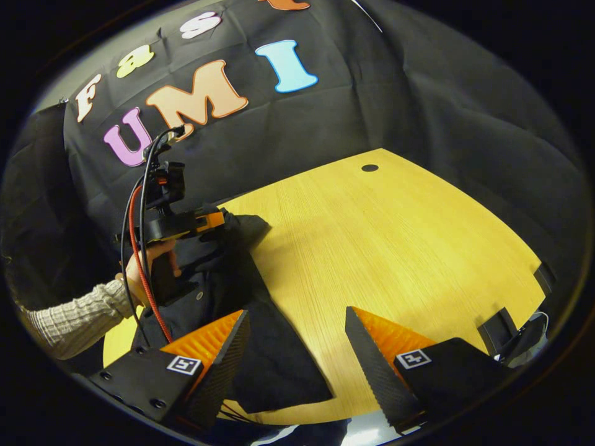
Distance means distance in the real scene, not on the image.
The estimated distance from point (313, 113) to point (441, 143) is 54.1 cm.
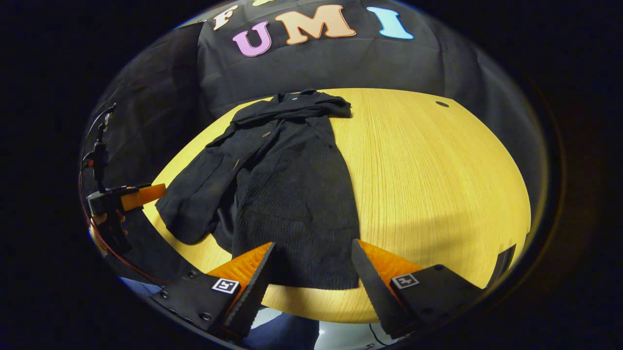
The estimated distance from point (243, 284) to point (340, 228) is 11.7 cm.
